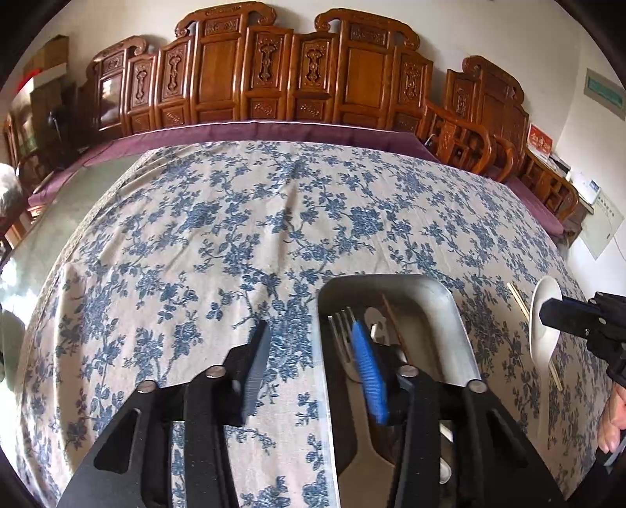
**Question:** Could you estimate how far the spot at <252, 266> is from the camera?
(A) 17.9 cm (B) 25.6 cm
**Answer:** B

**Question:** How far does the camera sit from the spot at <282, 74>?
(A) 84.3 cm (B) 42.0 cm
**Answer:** A

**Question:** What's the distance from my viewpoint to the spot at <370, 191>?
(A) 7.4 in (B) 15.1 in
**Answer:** B

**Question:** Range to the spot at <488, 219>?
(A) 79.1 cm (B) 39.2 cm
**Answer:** B

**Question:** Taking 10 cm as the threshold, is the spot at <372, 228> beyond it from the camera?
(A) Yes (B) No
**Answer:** A

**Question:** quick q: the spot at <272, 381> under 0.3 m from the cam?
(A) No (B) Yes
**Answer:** B

